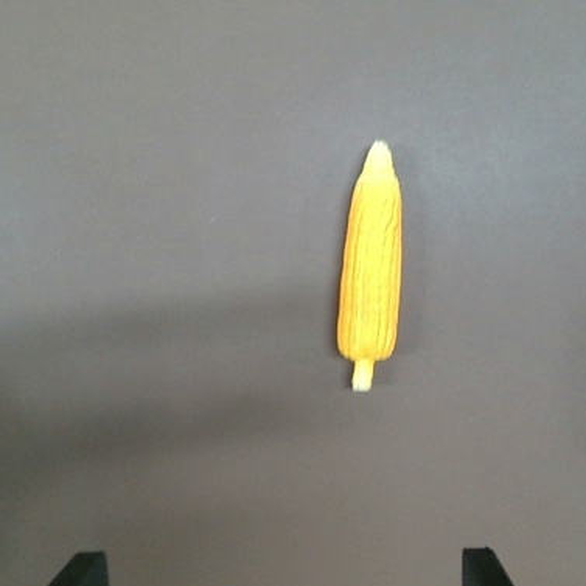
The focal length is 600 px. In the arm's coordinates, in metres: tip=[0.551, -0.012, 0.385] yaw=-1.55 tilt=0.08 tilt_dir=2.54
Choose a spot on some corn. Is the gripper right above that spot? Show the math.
Corn: at (370, 266)
Spot straight below the gripper: (329, 329)
Gap right in the picture ≈ 0.036 m
Gap up in the picture ≈ 0.058 m
Picture right, in the arm's axes = (cos(yaw), sin(yaw)) = (cos(-1.55), sin(-1.55)) = (0.021, -1.000)
Picture up, in the arm's axes = (-sin(yaw), cos(yaw)) = (1.000, 0.021)
Move = gap right · picture right + gap up · picture up = 0.036 · (0.021, -1.000) + 0.058 · (1.000, 0.021) = (0.059, -0.035) m
Goal = tip + move = (0.551, -0.012) + (0.059, -0.035) = (0.610, -0.047) m
Length of the move = √(0.059² + (-0.035)²) = 0.069 m
Lined up (within 0.02 m)? 0.069 ≥ 0.02, so no
